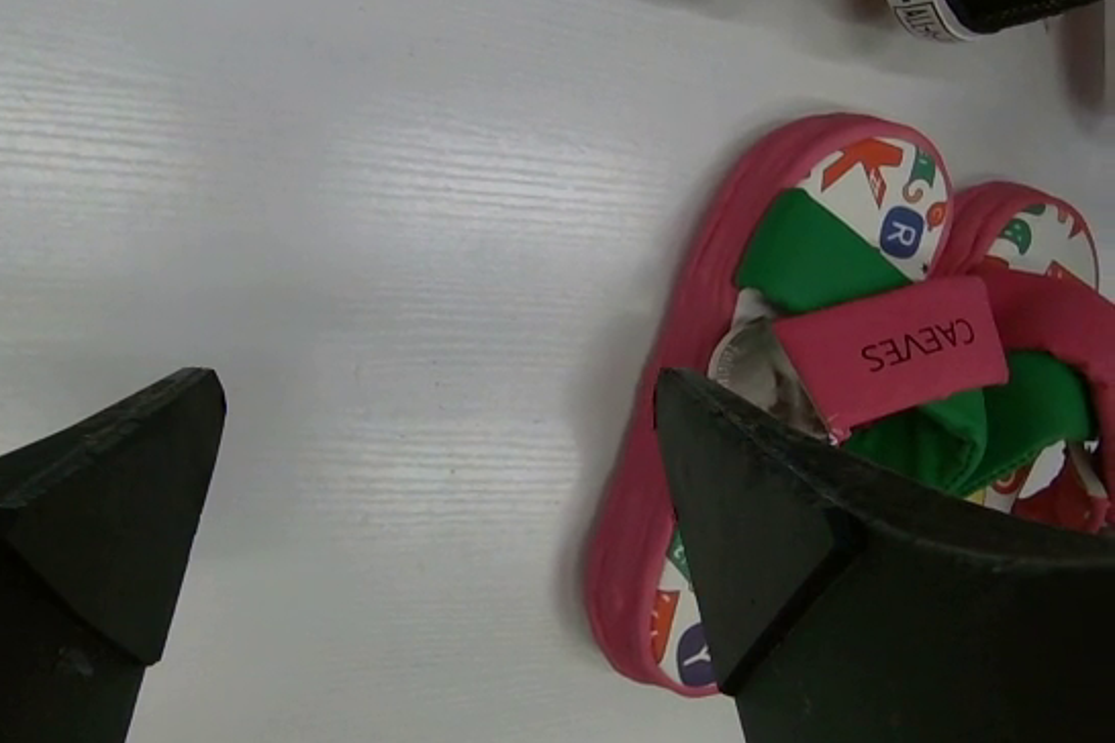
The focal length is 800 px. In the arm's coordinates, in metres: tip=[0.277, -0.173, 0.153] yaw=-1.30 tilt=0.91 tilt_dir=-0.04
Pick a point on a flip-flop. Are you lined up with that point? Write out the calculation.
Flip-flop: at (799, 307)
Going straight down, the gripper lands at: (307, 329)
Gap right in the picture: about 0.172 m
Gap up in the picture: about 0.005 m
Picture right, in the arm's axes = (cos(yaw), sin(yaw)) = (cos(-1.30), sin(-1.30)) = (0.267, -0.964)
Picture up, in the arm's axes = (-sin(yaw), cos(yaw)) = (0.964, 0.267)
Move = gap right * picture right + gap up * picture up = 0.172 * (0.267, -0.964) + 0.005 * (0.964, 0.267) = (0.051, -0.164) m
New position = tip + move = (0.277, -0.173) + (0.051, -0.164) = (0.328, -0.337) m
Length of the move = sqrt(0.051^2 + (-0.164)^2) = 0.172 m
Lined up (within 0.02 m)? 0.172 >= 0.02, so no
